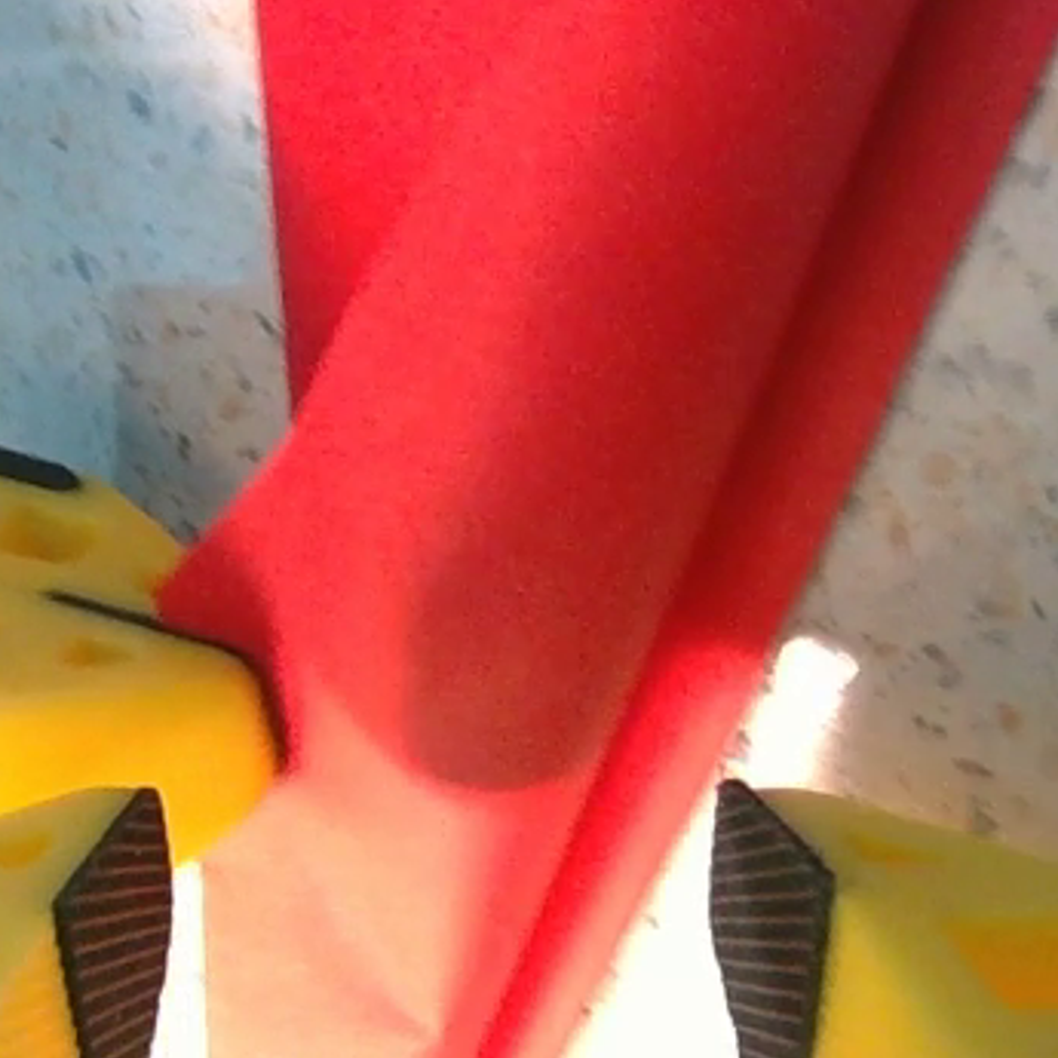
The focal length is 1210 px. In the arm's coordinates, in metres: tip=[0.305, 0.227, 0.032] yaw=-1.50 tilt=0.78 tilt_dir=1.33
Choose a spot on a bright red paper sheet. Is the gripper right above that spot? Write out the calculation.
Bright red paper sheet: pixel (636, 157)
Where the gripper would land: (564, 768)
Offset right in the image ~ 0.009 m
Offset up in the image ~ 0.053 m
Image right, in the arm's axes = (cos(yaw), sin(yaw)) = (cos(-1.50), sin(-1.50)) = (0.071, -0.997)
Image up, in the arm's axes = (-sin(yaw), cos(yaw)) = (0.997, 0.071)
Move = offset right * image right + offset up * image up = 0.009 * (0.071, -0.997) + 0.053 * (0.997, 0.071) = (0.053, -0.005) m
Target = tip + move = (0.305, 0.227) + (0.053, -0.005) = (0.358, 0.222) m
Distance to move = sqrt(0.053**2 + (-0.005)**2) = 0.053 m
Lined up (within 0.02 m)? 0.053 >= 0.02, so no
